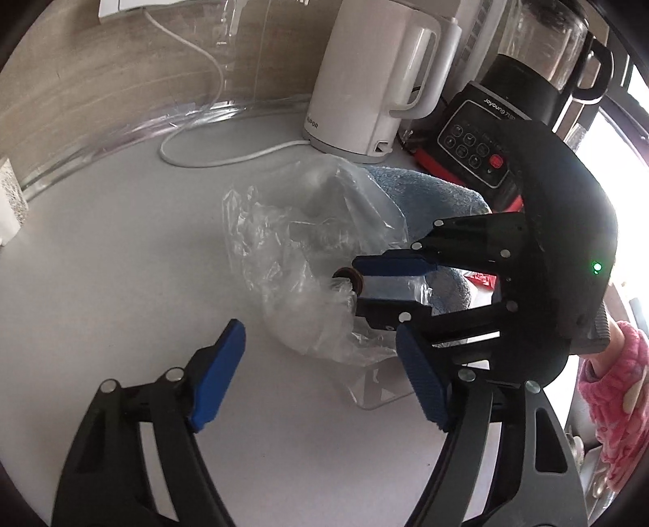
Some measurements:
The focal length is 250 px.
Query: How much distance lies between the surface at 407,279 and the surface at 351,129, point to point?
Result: Straight line: 9.2 inches.
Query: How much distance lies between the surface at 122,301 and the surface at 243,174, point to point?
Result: Straight line: 7.7 inches.
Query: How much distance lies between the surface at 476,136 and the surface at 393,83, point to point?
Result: Straight line: 5.9 inches.
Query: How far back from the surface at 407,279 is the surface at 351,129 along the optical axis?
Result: It's 5.0 inches farther away.
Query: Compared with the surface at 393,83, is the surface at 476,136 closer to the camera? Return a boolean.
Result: false
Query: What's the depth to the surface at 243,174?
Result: Approximately 10.7 inches.
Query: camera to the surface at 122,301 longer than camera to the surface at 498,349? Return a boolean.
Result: true
